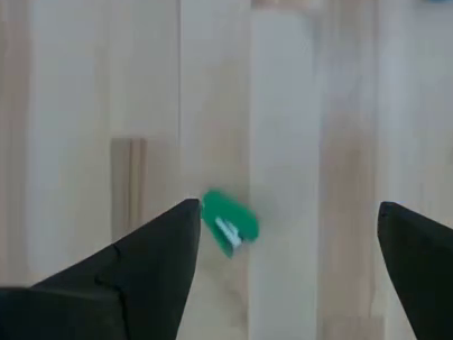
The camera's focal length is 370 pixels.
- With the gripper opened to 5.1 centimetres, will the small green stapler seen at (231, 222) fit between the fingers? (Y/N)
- Y
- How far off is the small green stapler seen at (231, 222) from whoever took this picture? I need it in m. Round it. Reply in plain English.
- The depth of the small green stapler seen at (231, 222) is 0.21 metres.
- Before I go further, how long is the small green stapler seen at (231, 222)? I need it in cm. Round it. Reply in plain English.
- The real-world length of the small green stapler seen at (231, 222) comes to approximately 4 centimetres.
